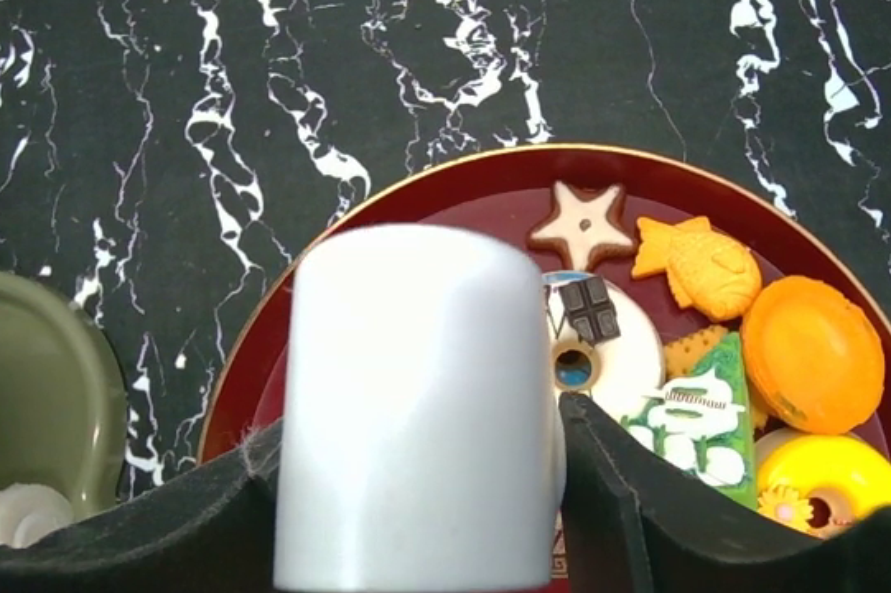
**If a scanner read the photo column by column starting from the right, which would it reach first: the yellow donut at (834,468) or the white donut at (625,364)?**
the yellow donut

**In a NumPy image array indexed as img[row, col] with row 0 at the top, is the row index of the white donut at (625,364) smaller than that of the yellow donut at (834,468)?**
yes

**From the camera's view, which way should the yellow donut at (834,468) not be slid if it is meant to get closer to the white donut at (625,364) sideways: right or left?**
right

